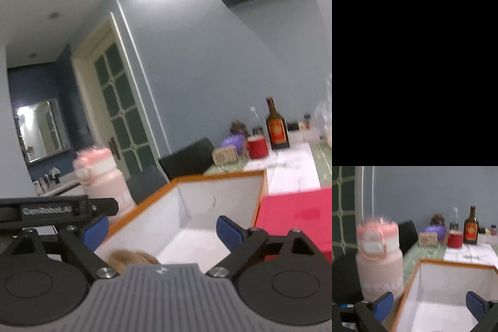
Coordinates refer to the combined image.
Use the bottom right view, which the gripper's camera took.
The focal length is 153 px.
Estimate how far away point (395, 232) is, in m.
0.22
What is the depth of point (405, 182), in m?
1.05
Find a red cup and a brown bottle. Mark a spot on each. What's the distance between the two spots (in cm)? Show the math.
Red cup: at (454, 241), depth ~ 85.3 cm
Brown bottle: at (470, 227), depth ~ 92.1 cm
Difference across the image ~ 15.0 cm
Depth difference = 92.1 - 85.3 = 6.8 cm
Distance = sqrt(difference across the image**2 + depth difference**2) = sqrt(15.0**2 + 6.8**2) = 16.5 cm
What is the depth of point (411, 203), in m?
1.10
